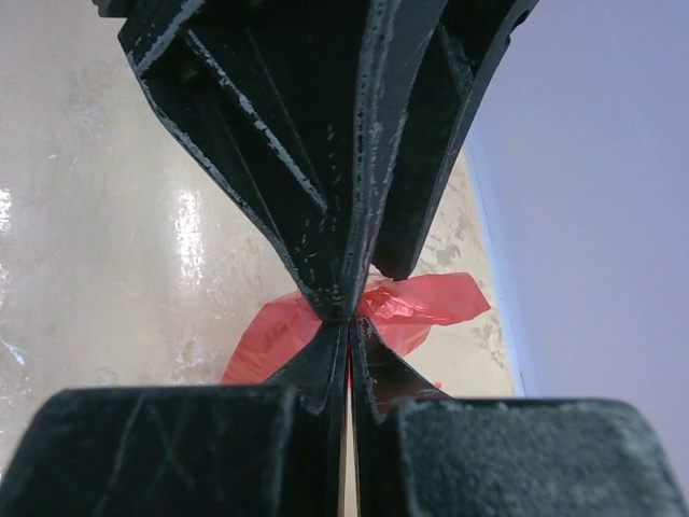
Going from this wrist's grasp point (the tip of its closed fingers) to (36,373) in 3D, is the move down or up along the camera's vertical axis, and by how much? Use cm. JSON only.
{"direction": "down", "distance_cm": 7.8}

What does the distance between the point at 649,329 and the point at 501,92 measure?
1.350 ft

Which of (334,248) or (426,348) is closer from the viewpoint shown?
(334,248)

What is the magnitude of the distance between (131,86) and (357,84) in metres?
0.501

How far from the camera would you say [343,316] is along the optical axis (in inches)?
4.70

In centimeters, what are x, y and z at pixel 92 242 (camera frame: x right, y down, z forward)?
(-26.0, -2.2, 41.7)

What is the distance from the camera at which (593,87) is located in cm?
54.4

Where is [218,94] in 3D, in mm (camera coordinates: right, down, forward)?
(-33, -42, 103)

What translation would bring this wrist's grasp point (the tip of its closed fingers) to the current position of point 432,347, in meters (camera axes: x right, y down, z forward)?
(0.108, 0.093, 0.421)

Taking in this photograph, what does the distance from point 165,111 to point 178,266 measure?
0.380m

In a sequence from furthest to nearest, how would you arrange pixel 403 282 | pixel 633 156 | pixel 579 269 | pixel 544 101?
pixel 544 101
pixel 579 269
pixel 633 156
pixel 403 282

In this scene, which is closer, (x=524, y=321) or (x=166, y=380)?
(x=166, y=380)

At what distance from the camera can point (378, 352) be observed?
0.328ft

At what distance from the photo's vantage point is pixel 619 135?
1.695ft

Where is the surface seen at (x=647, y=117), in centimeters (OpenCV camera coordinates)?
(34.5, -17.2, 48.9)

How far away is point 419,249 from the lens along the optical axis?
0.438 feet

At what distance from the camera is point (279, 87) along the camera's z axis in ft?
0.304

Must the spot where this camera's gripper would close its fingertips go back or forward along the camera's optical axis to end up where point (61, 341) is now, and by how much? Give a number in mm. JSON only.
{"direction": "forward", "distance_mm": 237}

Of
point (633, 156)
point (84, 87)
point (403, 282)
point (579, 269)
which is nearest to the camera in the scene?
point (403, 282)

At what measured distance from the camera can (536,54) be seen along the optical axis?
615 mm

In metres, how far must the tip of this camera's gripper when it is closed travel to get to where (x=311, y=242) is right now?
0.047

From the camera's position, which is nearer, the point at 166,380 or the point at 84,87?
the point at 166,380

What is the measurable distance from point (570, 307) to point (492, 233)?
0.166m

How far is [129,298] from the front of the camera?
1.378 ft

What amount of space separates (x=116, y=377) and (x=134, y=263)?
0.113m

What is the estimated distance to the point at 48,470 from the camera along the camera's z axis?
1.17 inches

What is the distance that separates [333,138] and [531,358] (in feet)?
2.066
